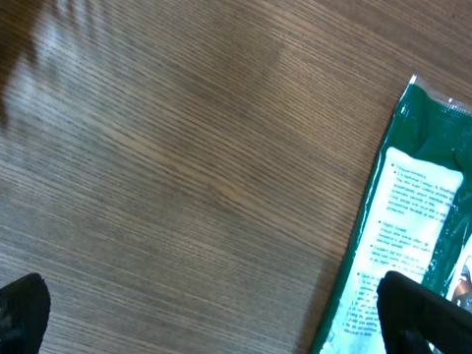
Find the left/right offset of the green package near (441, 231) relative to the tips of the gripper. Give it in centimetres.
right 14.5
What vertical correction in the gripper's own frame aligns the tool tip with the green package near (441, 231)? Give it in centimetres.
down 4.8
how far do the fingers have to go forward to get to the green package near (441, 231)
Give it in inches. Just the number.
3.8
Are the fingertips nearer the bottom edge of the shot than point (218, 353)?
no
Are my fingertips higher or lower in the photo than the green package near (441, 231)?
lower
